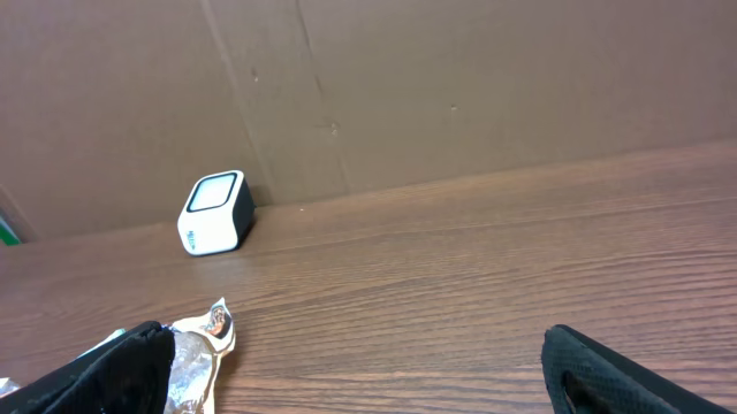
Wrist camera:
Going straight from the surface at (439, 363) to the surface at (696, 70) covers 53 cm.
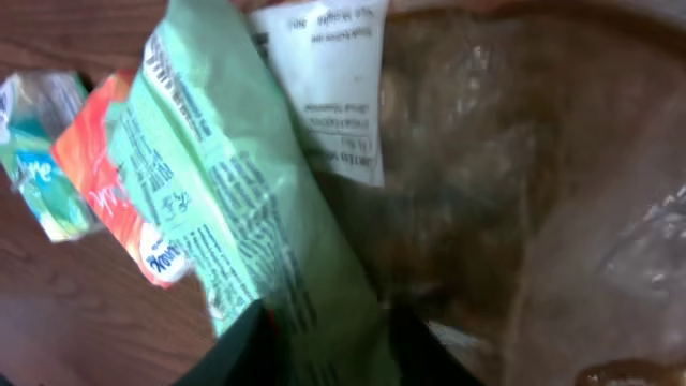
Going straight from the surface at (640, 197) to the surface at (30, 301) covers 43 cm.
